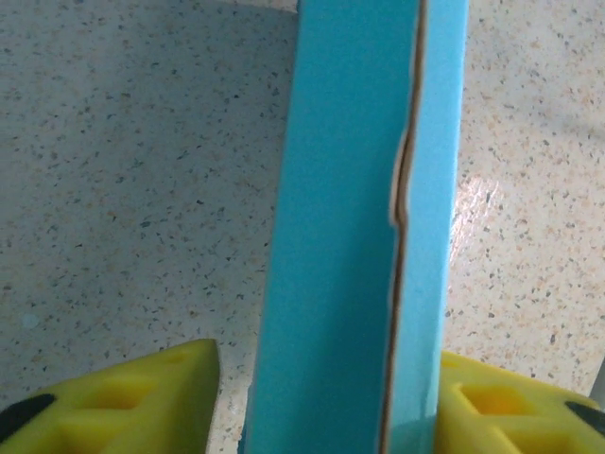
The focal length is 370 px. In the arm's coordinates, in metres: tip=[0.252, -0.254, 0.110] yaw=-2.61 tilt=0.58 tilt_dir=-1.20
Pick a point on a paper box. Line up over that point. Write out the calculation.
Paper box: at (347, 371)
Going straight down, the gripper lands at: (307, 361)
Gap right in the image ~ 0.004 m
Gap up in the image ~ 0.006 m (as if seen from straight overhead; perspective puts the point's pixel below the landing spot)
Image right, in the arm's axes = (cos(yaw), sin(yaw)) = (cos(-2.61), sin(-2.61)) = (-0.862, -0.507)
Image up, in the arm's axes = (-sin(yaw), cos(yaw)) = (0.507, -0.862)
Move = gap right * image right + gap up * image up = 0.004 * (-0.862, -0.507) + 0.006 * (0.507, -0.862) = (0.000, -0.007) m
Goal = tip + move = (0.252, -0.254) + (0.000, -0.007) = (0.252, -0.261) m
Distance to move = sqrt(0.000**2 + (-0.007)**2) = 0.007 m
Lined up before the move (within 0.02 m)? 0.007 < 0.02, so yes
